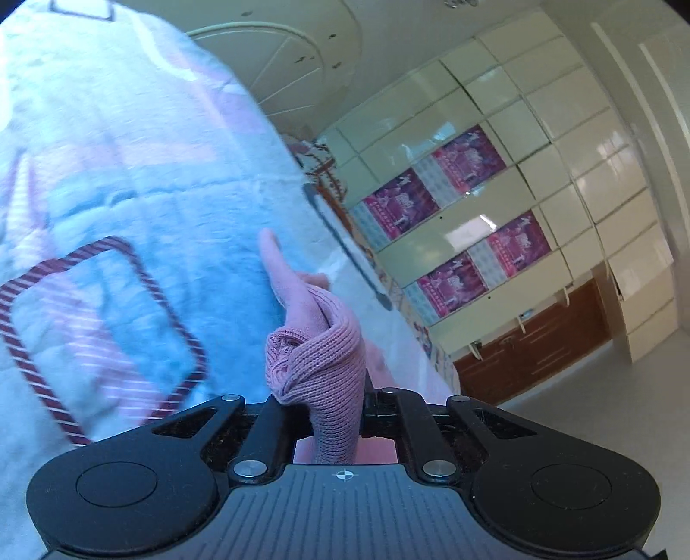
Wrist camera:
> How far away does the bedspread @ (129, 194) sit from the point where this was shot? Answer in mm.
around 155 millimetres
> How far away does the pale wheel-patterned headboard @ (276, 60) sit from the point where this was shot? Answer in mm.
around 920 millimetres
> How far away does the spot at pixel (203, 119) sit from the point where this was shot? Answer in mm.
around 271 millimetres
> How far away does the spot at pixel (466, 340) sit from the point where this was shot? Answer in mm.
around 2608 millimetres
